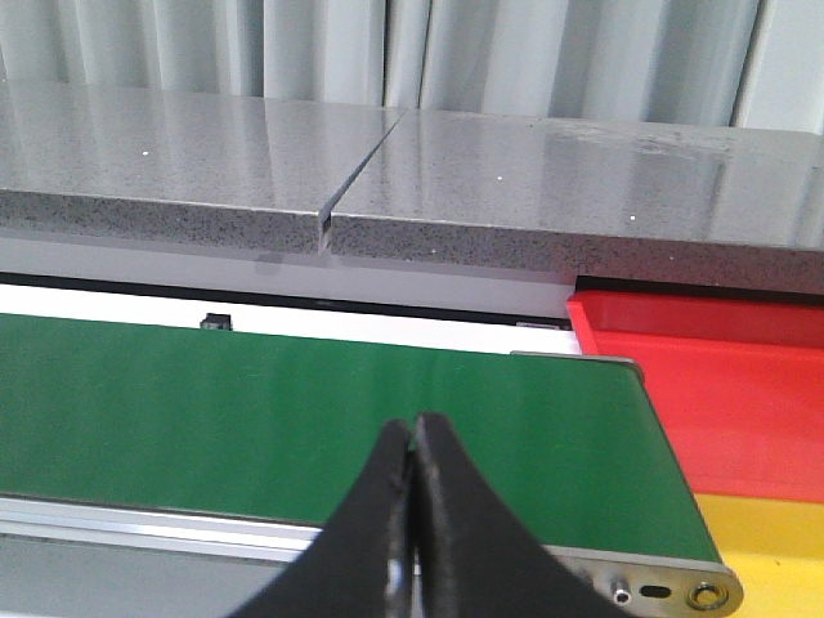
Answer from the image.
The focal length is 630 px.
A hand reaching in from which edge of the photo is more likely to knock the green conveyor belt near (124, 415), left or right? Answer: left
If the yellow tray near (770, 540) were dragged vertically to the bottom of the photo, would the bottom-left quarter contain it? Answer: no
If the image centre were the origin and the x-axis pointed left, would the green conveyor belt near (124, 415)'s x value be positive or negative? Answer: positive
